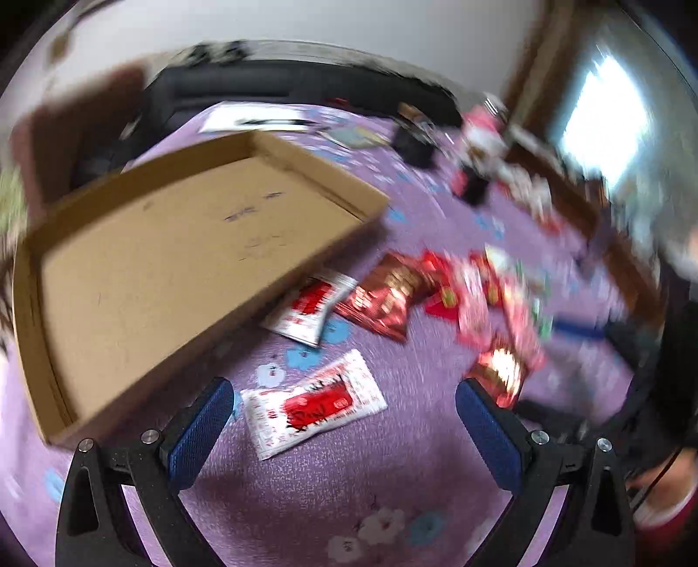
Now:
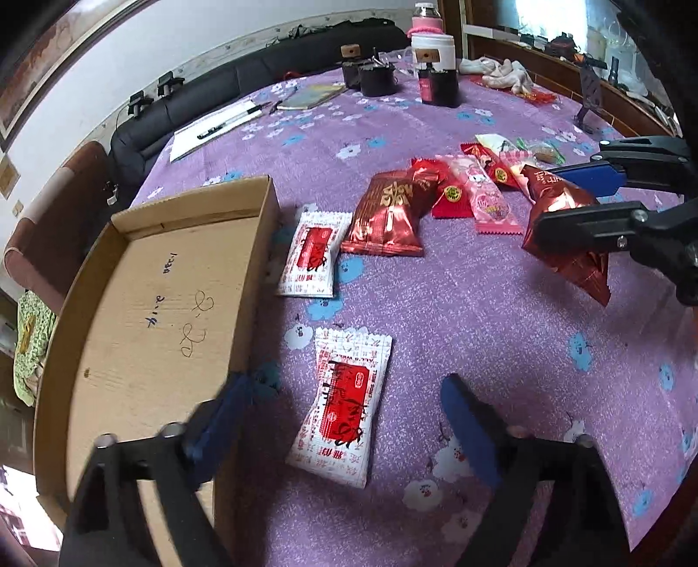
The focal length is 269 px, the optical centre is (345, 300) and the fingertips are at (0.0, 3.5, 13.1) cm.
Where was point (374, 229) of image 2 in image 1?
[372, 304]
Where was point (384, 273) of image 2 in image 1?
[364, 347]
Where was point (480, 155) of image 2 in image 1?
[482, 268]
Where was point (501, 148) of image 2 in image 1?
[502, 266]
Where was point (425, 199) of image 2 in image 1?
[425, 293]
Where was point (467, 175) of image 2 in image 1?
[467, 286]
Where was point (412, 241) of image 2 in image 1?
[400, 329]
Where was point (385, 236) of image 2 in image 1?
[379, 314]
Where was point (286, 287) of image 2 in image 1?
[273, 322]
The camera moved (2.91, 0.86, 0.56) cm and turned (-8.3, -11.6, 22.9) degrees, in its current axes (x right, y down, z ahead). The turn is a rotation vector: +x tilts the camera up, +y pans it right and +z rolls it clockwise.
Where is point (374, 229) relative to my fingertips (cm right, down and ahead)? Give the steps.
Same point in image 1: (372, 304)
Lens distortion: small
With the camera's turn undone = (372, 304) rotated by (8.3, 11.6, -22.9) degrees = (420, 242)
Parallax in x = 420 - 374 = 46 px
Pixels from centre = 420 - 345 = 75 px
Depth = (focal length * move right - pixels from centre * move ahead) / parallax = (269 * 2.91 - 75 * 0.56) / 46 = (782.79 - 42) / 46 = 740.79 / 46 = 16.1 cm
Right of the camera ≈ 1.8 cm
Down from the camera ≈ -4.4 cm
Offset = (right, down, depth) - fingertips = (1.8, -4.4, 16.1) - (0.0, 3.5, 13.1) = (1.8, -7.9, 3.0) cm
Is that point where the fingertips would close? no
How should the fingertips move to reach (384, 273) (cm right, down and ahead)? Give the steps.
Same point in image 1: (364, 347)
Lens distortion: small
With the camera's turn undone = (364, 347) rotated by (8.3, 11.6, -22.9) degrees = (428, 287)
Parallax in x = 428 - 384 = 44 px
Pixels from centre = 428 - 345 = 83 px
Depth = (focal length * move right - pixels from centre * move ahead) / parallax = (269 * 2.91 - 83 * 0.56) / 44 = (782.79 - 46.48) / 44 = 736.31 / 44 = 16.7 cm
Right of the camera = (x - centre x) * depth / focal length = (384 - 345) * 16.7 / 269 = 2.4 cm
Down from the camera = (y - centre y) * depth / focal length = (273 - 300) * 16.7 / 269 = -1.7 cm
Offset = (right, down, depth) - fingertips = (2.4, -1.7, 16.7) - (0.0, 3.5, 13.1) = (2.4, -5.2, 3.6) cm
Is that point where the fingertips would close? no
